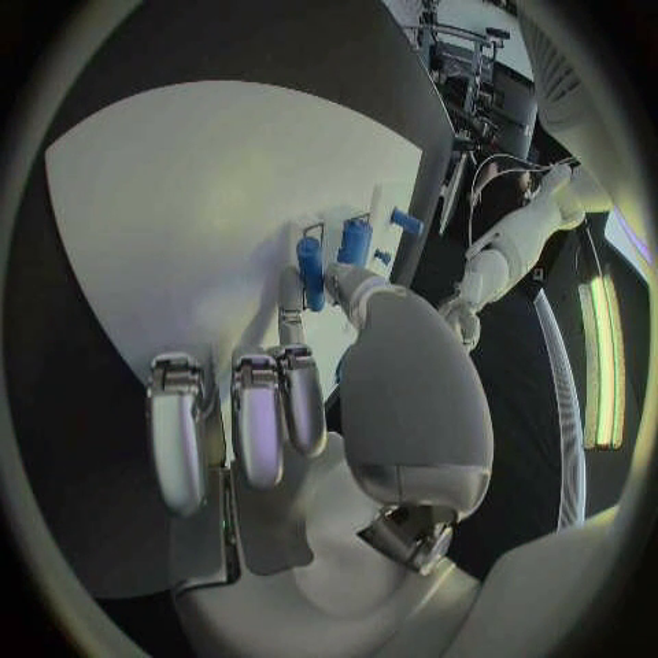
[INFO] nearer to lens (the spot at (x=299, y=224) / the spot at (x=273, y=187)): The spot at (x=273, y=187).
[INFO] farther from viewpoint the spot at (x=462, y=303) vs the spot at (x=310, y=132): The spot at (x=462, y=303).
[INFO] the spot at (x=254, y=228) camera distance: 0.094 m.
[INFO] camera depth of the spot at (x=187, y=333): 0.086 m.
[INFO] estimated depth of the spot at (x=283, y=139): 0.079 m.
